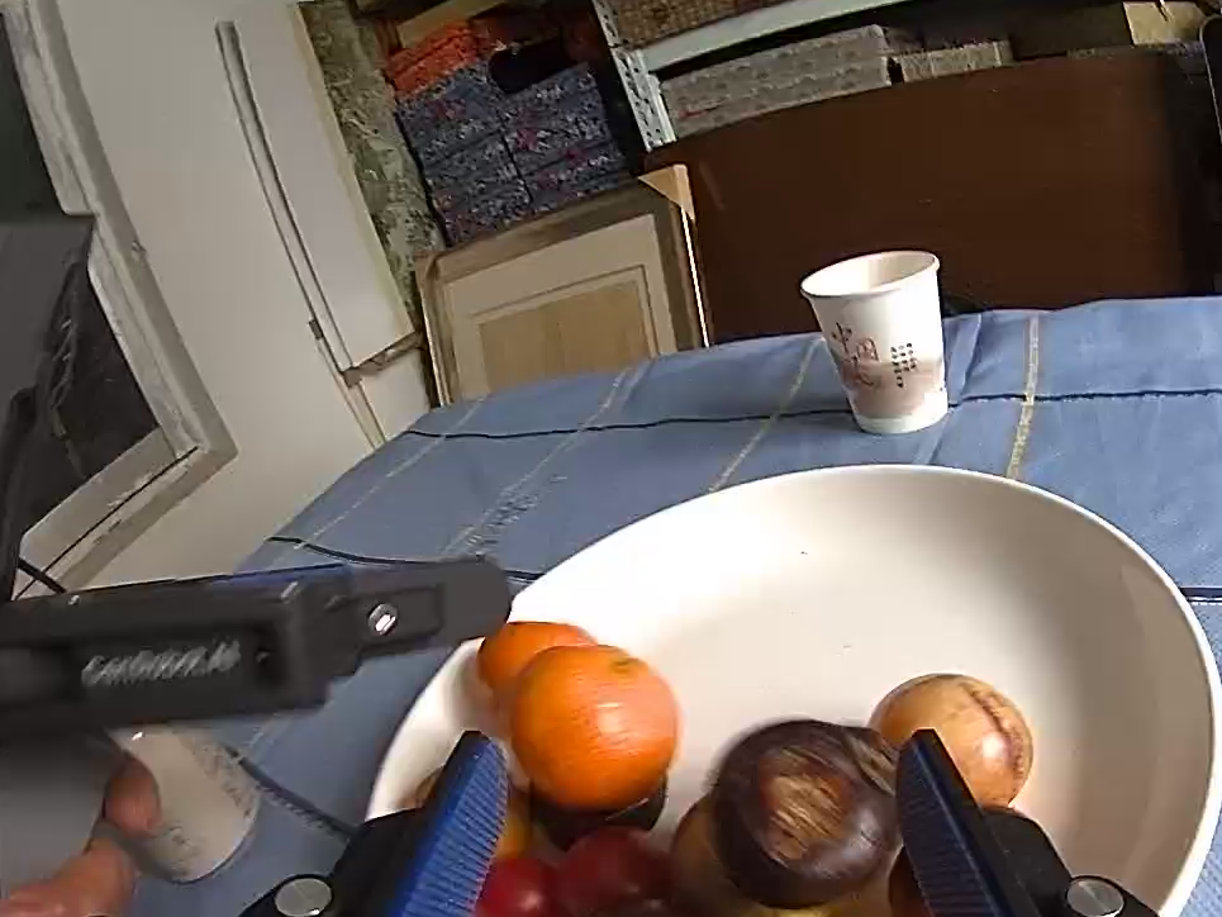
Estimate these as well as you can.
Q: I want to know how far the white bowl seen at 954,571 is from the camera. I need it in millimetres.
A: 277 mm
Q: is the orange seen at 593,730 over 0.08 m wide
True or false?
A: false
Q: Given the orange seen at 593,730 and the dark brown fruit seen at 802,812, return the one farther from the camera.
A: the orange
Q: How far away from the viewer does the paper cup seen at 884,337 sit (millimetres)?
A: 373 mm
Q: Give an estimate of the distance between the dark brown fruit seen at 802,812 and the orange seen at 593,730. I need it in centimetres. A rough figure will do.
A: 6 cm
